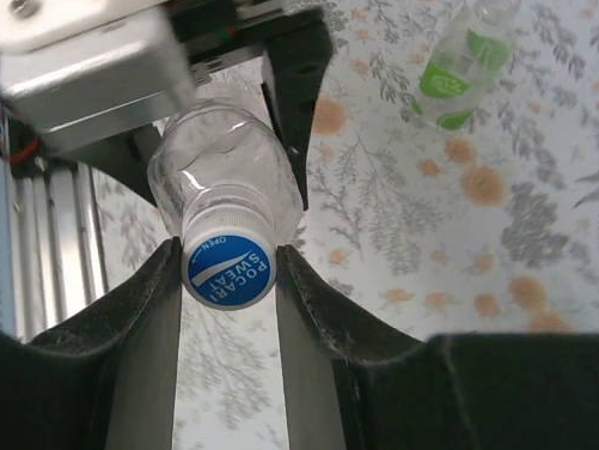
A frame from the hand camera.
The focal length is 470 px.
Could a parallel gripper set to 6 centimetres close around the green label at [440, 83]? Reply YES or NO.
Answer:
YES
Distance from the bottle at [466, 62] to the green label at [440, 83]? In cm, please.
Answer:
3.2 centimetres
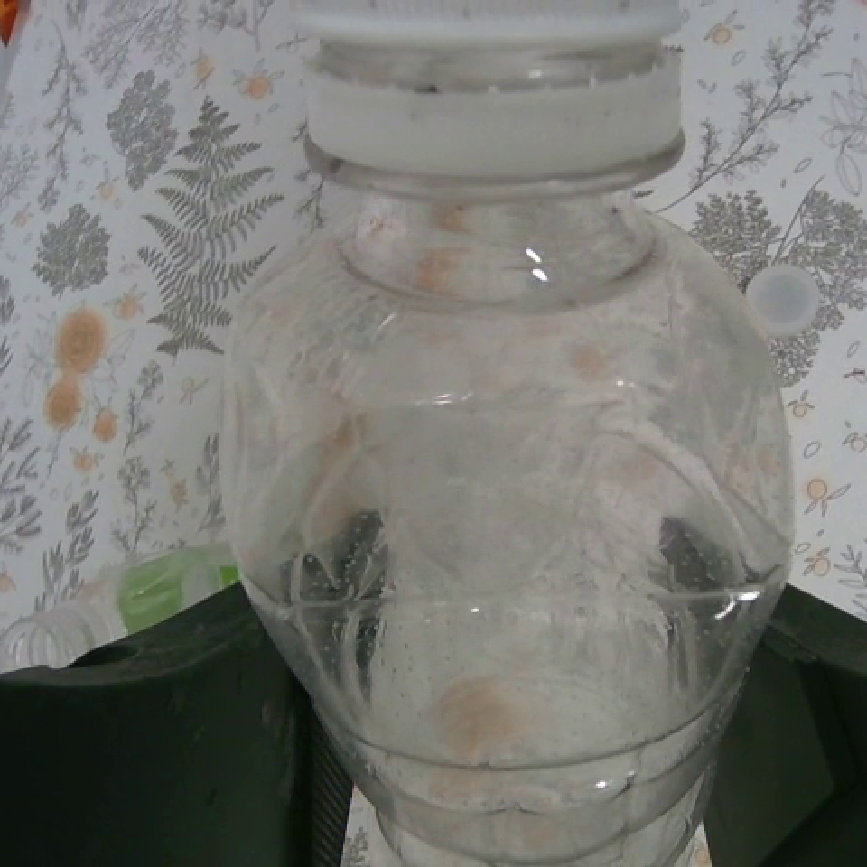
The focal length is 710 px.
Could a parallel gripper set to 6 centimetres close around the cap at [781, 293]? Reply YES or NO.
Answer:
YES
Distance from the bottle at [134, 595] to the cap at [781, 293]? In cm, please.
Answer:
29.9 centimetres
